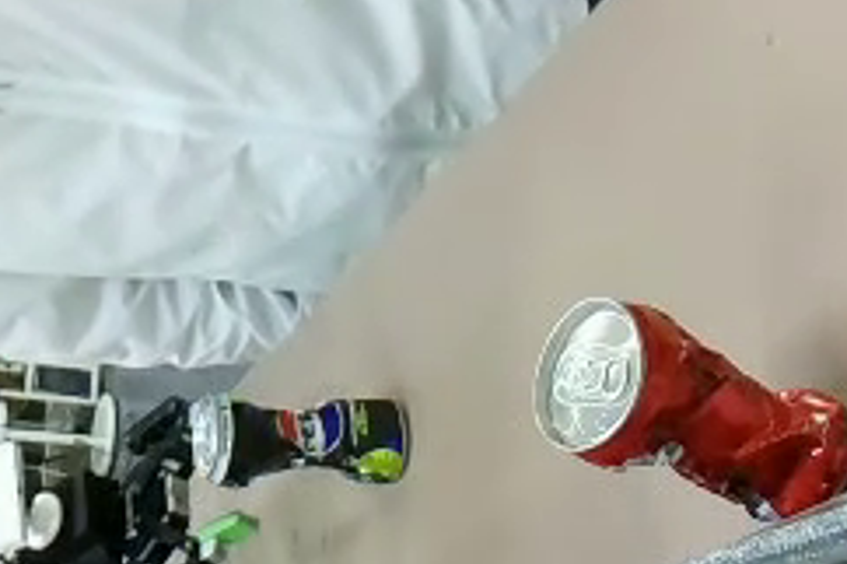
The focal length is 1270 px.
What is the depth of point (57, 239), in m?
0.987
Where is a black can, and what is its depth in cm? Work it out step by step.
Position in the image: (239, 439)
Opposite edges: (194, 441), (407, 441)
Apparent span = 407 - 194 = 213 px
Real span ≈ 13.6 cm
Depth = focal length × real span / apparent span = 1270 × 13.6 / 213 = 81.1 cm
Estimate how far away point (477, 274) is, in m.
0.739
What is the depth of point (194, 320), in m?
1.106
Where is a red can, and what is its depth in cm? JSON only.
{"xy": [635, 390], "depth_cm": 38.4}
